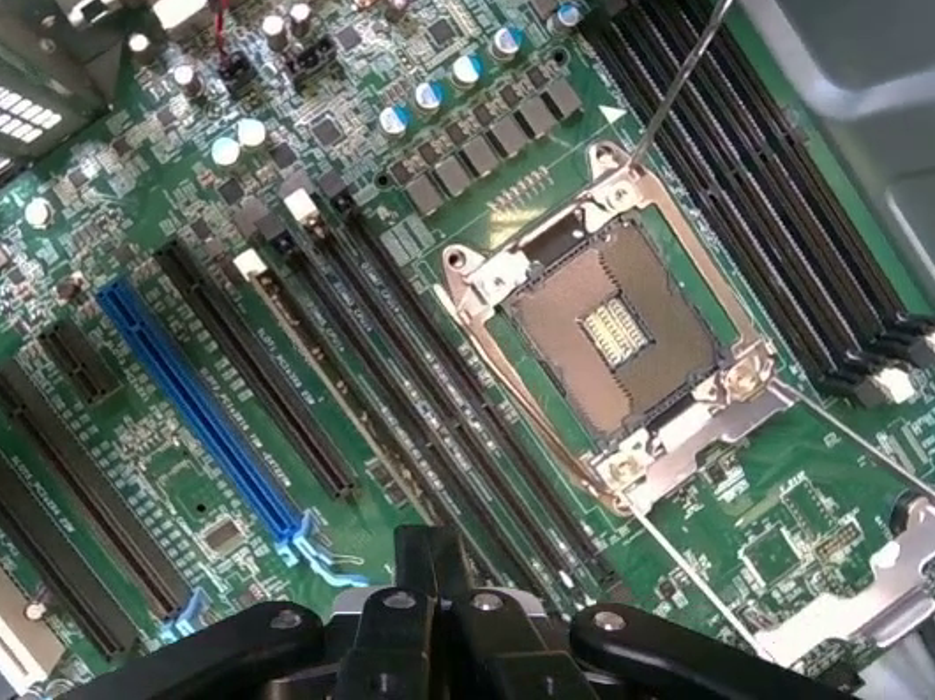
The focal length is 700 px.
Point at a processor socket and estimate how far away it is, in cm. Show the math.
Position in the image: (618, 328)
Endpoints: (538, 221), (700, 454)
Span in the image = sqrt((700 - 538)^2 + (454 - 221)^2) = 284 px
Physical span: about 8.6 cm
Depth = focal length * physical span / span in the image = 700 * 8.6 / 284 = 21.2 cm
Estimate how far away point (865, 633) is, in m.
0.162
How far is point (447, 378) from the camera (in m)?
0.215
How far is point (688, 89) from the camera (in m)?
0.217
